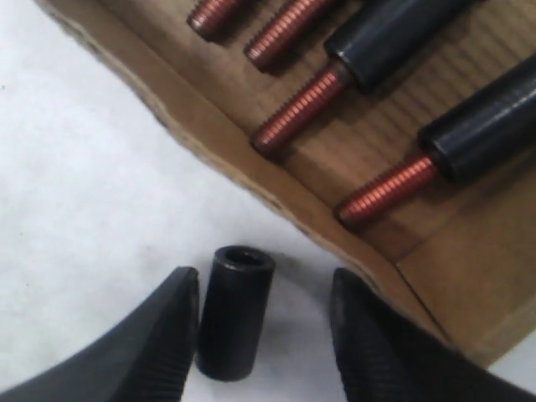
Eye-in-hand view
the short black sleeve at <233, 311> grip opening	1.7 cm
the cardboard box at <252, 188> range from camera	9.0 cm
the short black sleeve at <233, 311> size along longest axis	3.8 cm
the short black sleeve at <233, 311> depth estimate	11.4 cm
